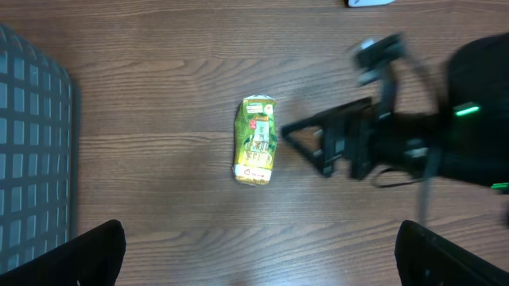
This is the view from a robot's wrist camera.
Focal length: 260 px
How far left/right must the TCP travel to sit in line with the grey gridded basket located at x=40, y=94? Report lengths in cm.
The left-right offset of the grey gridded basket located at x=40, y=94 with respect to the end effector is 27.6 cm to the left.
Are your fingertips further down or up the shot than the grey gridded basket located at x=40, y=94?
In the shot, the fingertips appear further down.
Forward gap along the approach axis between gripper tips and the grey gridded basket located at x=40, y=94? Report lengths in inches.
The fingertips would draw level with the grey gridded basket located at x=40, y=94 after a forward move of 9.9 in.
